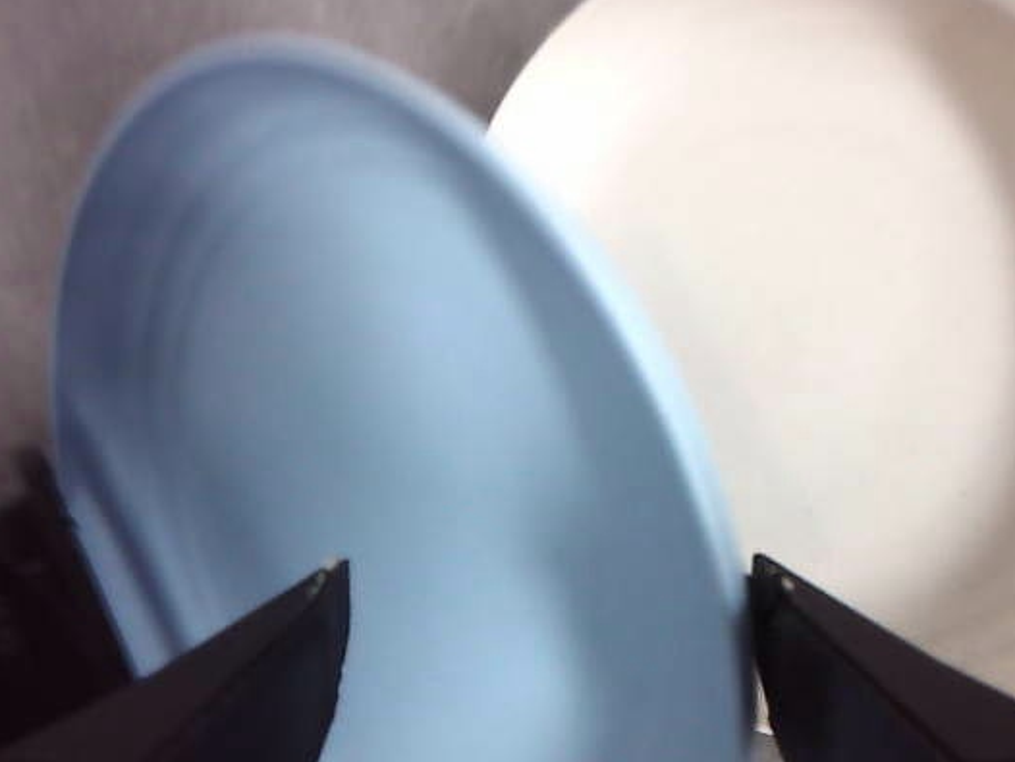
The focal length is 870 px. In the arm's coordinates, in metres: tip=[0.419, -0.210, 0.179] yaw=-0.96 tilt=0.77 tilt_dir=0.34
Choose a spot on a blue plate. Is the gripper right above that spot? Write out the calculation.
Blue plate: pixel (338, 346)
Going straight down, the gripper lands at: (485, 631)
Error right in the image ≈ -0.035 m
Error up in the image ≈ 0.058 m
Image right, in the arm's axes = (cos(yaw), sin(yaw)) = (cos(-0.96), sin(-0.96)) = (0.574, -0.819)
Image up, in the arm's axes = (-sin(yaw), cos(yaw)) = (0.819, 0.574)
Move = error right * image right + error up * image up = -0.035 * (0.574, -0.819) + 0.058 * (0.819, 0.574) = (0.027, 0.062) m
New position = tip + move = (0.419, -0.210) + (0.027, 0.062) = (0.446, -0.148) m
Length of the move = sqrt(0.027^2 + 0.062^2) = 0.068 m
Lined up (within 0.02 m)? 0.068 >= 0.02, so no
